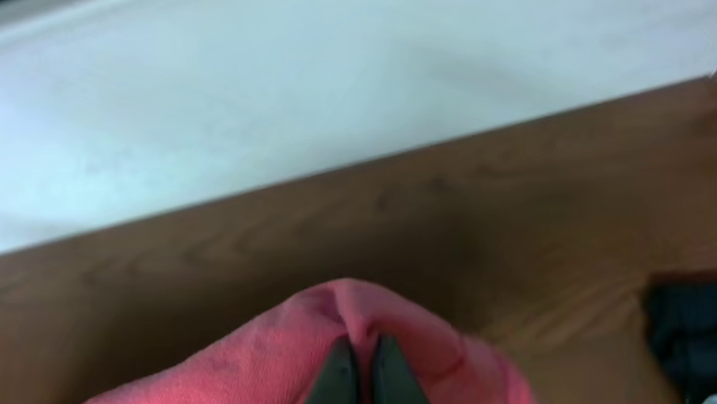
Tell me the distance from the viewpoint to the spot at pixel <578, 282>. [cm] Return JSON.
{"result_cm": 54.3}
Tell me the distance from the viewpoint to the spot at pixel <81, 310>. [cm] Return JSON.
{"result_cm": 71.4}
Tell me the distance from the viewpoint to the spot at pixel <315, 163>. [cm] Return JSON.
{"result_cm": 72.5}
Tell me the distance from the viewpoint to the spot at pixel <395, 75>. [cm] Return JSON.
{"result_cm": 58.9}
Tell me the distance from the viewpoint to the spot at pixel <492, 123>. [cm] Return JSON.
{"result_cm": 69.5}
